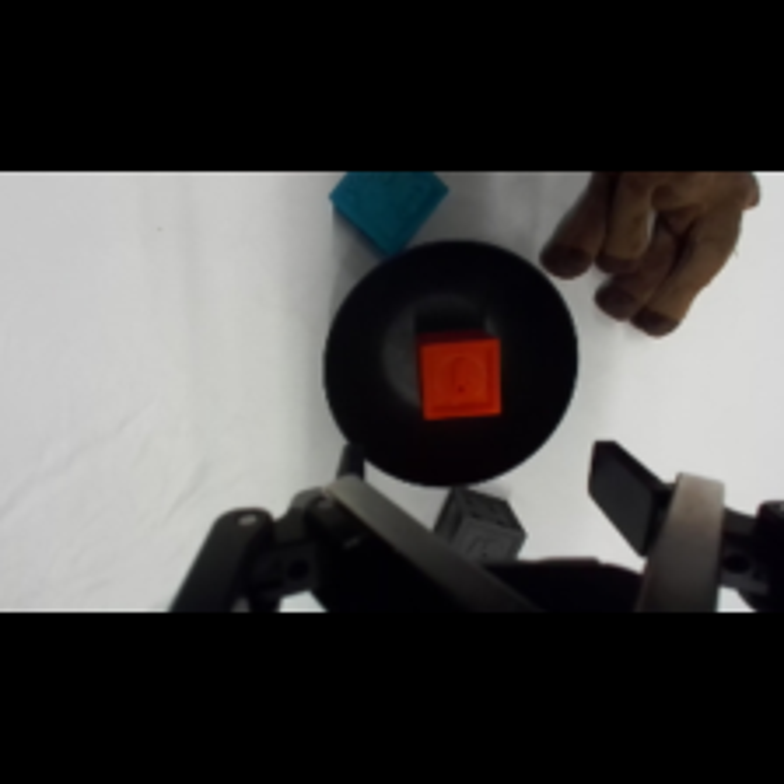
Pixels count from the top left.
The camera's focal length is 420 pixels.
- So how far away from us is the red cube located at column 460, row 379 in this picture?
- About 30.6 centimetres
- What's the grasp width for the red cube located at column 460, row 379?
- About 5.6 centimetres
- I'd like the distance from the camera to the glossy black bowl located at column 358, row 390.
- About 33.2 centimetres
